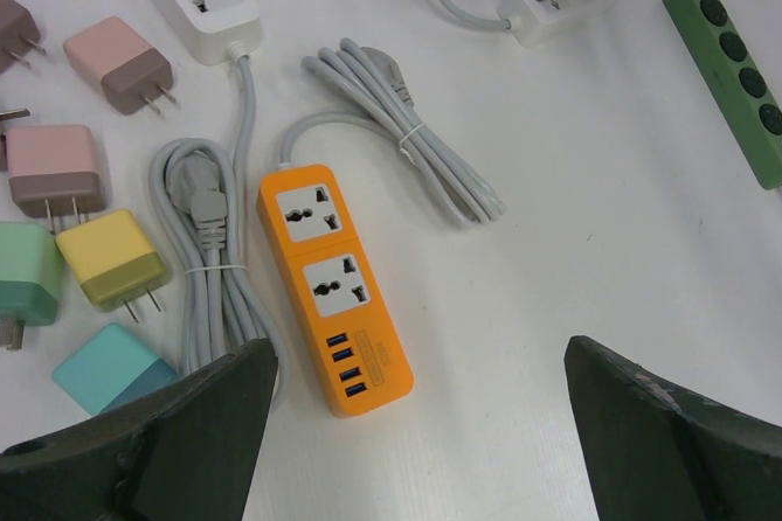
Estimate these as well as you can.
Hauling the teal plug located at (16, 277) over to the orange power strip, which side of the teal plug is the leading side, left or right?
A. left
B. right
B

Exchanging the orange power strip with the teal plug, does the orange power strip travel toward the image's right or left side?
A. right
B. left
B

